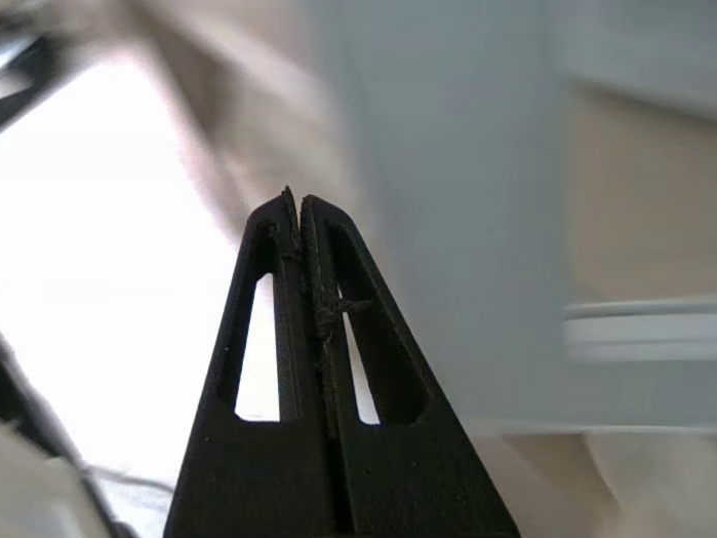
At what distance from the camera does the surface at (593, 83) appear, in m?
0.484 m.
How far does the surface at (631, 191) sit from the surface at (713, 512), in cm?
38.1 cm.
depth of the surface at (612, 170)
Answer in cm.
46.2 cm.
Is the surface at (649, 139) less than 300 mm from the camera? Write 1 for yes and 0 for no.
0
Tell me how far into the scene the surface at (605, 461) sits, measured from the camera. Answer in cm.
80.3 cm.
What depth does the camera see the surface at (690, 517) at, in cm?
70.4 cm.
